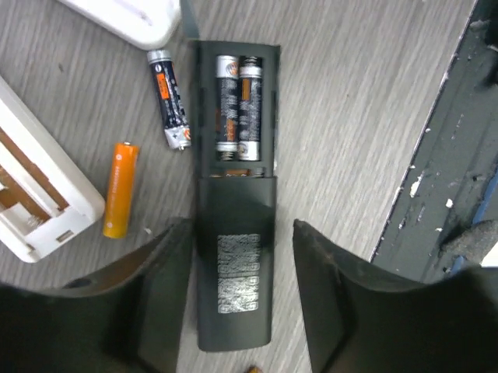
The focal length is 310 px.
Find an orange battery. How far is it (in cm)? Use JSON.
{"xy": [118, 203], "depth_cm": 13.6}
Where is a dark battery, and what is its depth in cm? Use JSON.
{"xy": [251, 65], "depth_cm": 13.6}
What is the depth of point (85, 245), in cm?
14.5
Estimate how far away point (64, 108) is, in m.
0.13
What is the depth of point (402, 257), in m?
0.19
